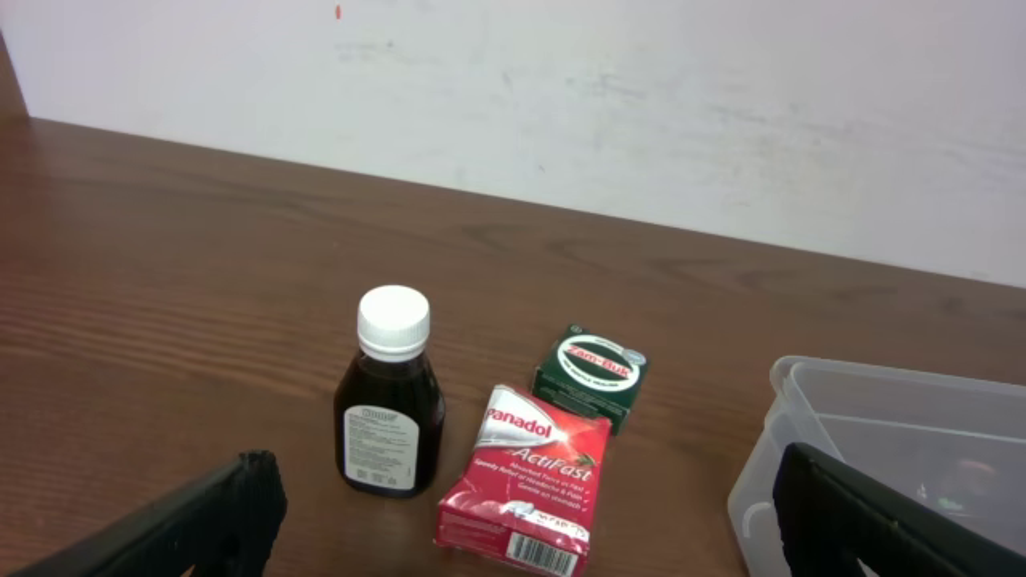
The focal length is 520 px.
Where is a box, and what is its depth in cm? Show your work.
Location: (589, 375)
Edges: (548, 356), (635, 397)
Span in pixels = √((635 − 548)² + (397 − 356)²) = 96 px
Real span ≈ 6.0 cm
Distance = focal length × real span ÷ span in pixels = 520 × 6.0 ÷ 96 = 32.5 cm
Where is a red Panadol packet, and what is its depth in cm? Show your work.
Location: (518, 505)
Edges: (471, 464), (596, 500)
Span in pixels = √((596 − 471)² + (500 − 464)²) = 130 px
Real span ≈ 6.1 cm
Distance = focal length × real span ÷ span in pixels = 520 × 6.1 ÷ 130 = 24.4 cm
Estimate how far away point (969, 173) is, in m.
0.570
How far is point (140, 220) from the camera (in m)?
0.448
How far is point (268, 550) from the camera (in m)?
0.092
